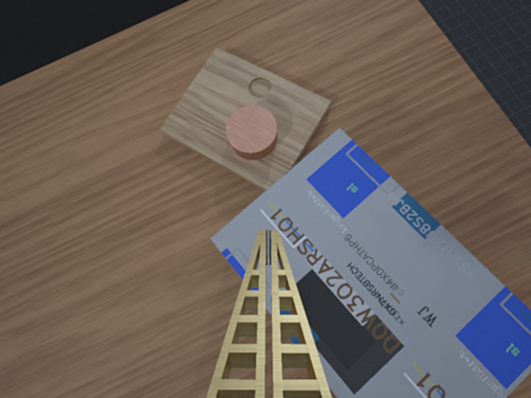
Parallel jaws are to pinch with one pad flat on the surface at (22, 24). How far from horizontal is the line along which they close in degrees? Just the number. 0
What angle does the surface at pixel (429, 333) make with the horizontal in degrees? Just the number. 0
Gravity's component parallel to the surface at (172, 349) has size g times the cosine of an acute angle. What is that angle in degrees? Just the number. 90
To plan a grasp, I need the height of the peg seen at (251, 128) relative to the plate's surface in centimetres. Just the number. 2.0
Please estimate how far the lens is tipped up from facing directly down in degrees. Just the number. 13
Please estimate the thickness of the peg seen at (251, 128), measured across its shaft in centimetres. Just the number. 4.9
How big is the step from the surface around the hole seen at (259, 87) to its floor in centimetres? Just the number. 0.4
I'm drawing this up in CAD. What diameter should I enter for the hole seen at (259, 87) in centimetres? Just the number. 2.4
